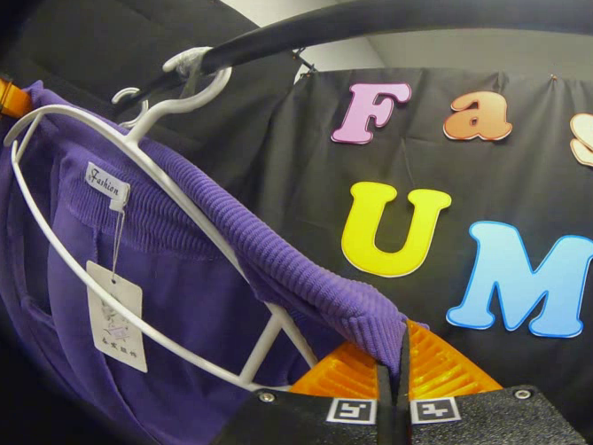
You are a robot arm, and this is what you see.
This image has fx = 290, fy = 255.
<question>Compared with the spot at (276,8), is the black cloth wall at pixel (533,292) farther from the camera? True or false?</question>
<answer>false</answer>
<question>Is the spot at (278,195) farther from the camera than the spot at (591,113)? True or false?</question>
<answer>true</answer>
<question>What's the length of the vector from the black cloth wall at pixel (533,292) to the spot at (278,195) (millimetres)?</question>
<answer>about 983 millimeters</answer>
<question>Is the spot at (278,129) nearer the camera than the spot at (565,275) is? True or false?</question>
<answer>false</answer>
